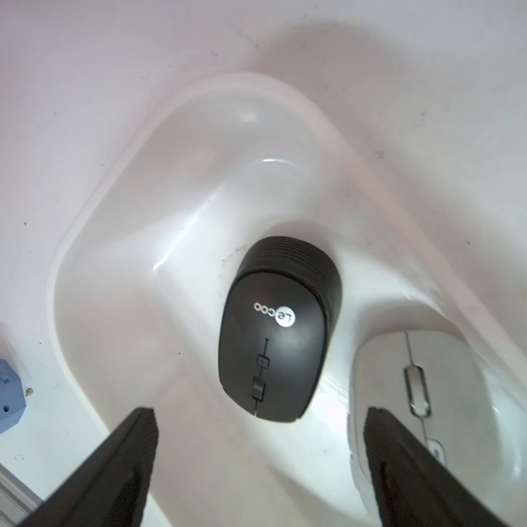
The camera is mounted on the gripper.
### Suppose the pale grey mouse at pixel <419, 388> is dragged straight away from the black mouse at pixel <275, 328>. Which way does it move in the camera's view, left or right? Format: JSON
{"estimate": "right"}

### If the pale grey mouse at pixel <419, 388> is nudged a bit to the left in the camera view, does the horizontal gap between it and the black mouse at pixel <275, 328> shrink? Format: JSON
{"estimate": "yes"}

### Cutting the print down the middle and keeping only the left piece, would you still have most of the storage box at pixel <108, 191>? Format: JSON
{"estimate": "yes"}

